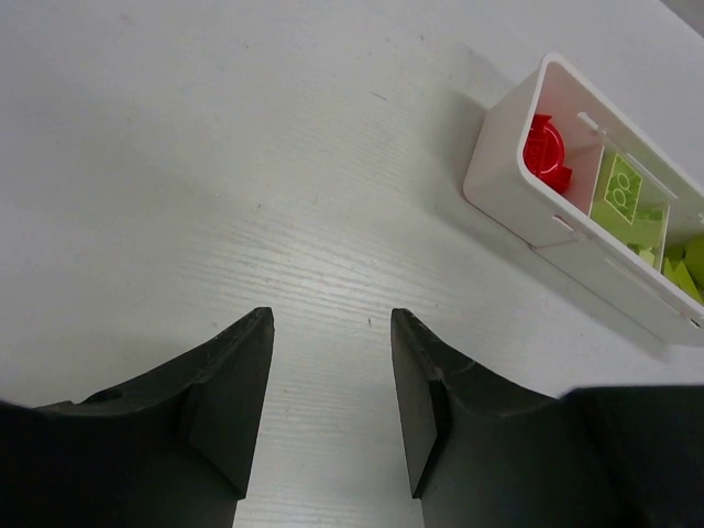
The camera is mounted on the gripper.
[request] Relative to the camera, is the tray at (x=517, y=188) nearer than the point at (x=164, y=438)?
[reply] No.
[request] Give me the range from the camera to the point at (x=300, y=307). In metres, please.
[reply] 0.240m.
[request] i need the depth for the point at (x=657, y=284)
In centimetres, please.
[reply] 29.3cm.
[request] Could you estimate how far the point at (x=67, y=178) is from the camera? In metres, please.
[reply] 0.198m.
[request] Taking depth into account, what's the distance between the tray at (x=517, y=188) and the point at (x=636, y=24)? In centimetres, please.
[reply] 33.3cm.
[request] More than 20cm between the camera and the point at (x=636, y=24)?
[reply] Yes.
